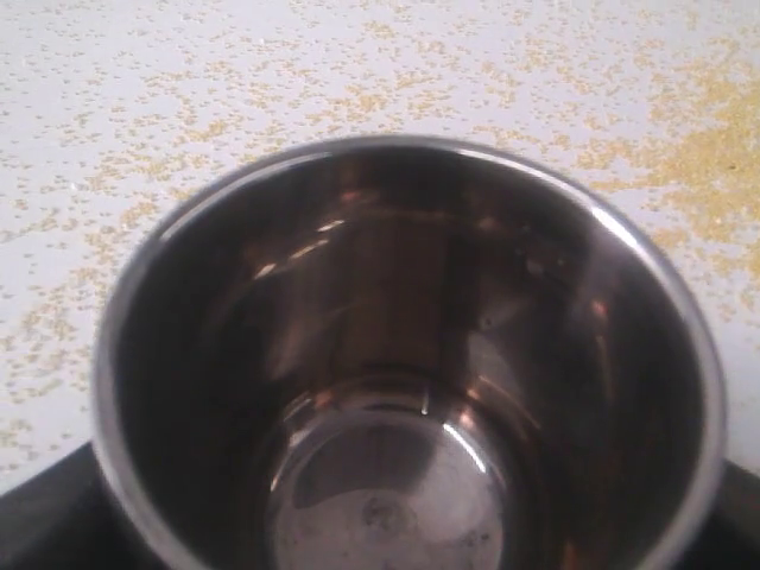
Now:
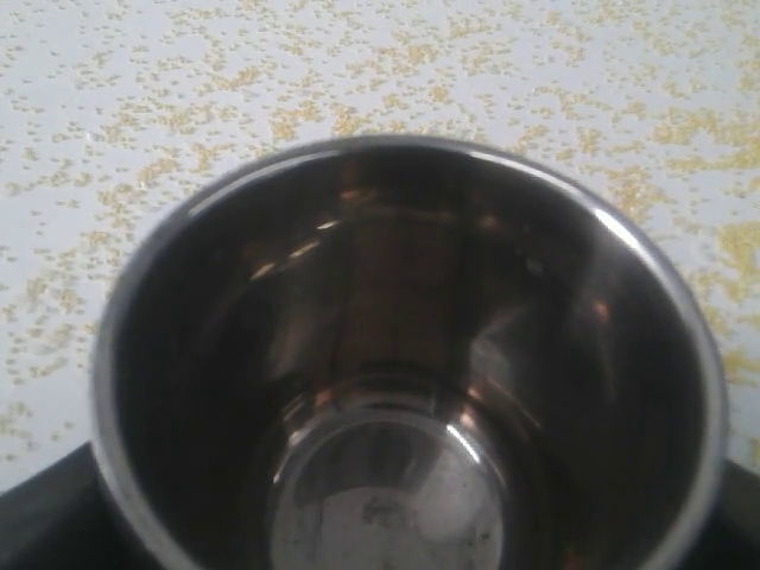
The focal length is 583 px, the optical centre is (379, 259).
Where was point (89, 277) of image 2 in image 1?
[79, 308]
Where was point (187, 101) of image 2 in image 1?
[162, 152]
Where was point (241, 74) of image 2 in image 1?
[211, 126]
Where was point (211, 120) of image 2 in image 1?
[185, 167]
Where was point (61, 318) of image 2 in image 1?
[54, 345]
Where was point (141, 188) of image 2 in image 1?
[124, 229]
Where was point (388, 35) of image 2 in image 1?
[341, 87]
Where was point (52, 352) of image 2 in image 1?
[48, 374]
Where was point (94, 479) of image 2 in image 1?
on the gripper
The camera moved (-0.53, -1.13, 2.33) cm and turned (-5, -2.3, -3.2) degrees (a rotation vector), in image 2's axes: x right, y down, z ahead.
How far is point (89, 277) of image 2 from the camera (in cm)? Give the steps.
Match in image 1: (79, 308)
Lens distortion: small
Without the rotation = (79, 308) rotated by (5, 2.3, 3.2) degrees = (108, 241)
Disparity in y = 241 - 277 = -36 px
Pixels from centre = 241 - 259 = -18 px
Depth = (focal length · move down - pixels from centre · move ahead) / disparity = (583 · (-1.13) - (-18) · 2.33) / (-36) = (-658.79 - (-41.94)) / (-36) = -616.85 / (-36) = 17.1 cm
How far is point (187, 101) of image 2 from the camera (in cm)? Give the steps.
Match in image 1: (162, 152)
Lens distortion: small
Without the rotation = (162, 152) rotated by (5, 2.3, 3.2) degrees = (192, 89)
Disparity in y = 89 - 101 = -12 px
Pixels from centre = 89 - 259 = -170 px
Depth = (focal length · move down - pixels from centre · move ahead) / disparity = (583 · (-1.13) - (-170) · 2.33) / (-12) = (-658.79 - (-396.1)) / (-12) = -262.69 / (-12) = 21.9 cm
